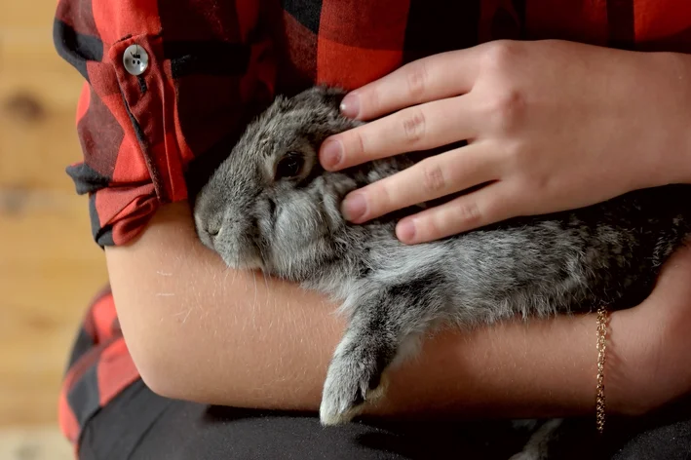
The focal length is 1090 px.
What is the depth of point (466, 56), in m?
0.475
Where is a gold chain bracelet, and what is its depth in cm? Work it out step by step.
Position in the image: (600, 366)
Endpoints: (599, 433), (602, 306)
Size in pixels = √((602 − 599)² + (433 − 306)²) = 127 px
Actual size ≈ 5.8 cm
Depth = focal length × actual size ÷ size in pixels = 1090 × 5.8 ÷ 127 = 49.8 cm
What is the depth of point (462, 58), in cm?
47.4
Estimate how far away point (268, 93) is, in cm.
50.0
